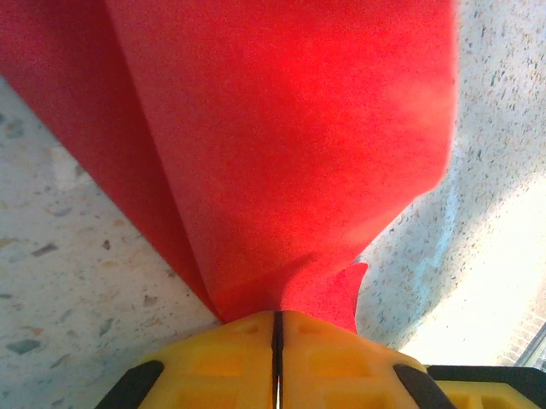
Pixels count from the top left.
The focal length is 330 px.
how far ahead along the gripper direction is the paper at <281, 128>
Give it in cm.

It's 0.7 centimetres.

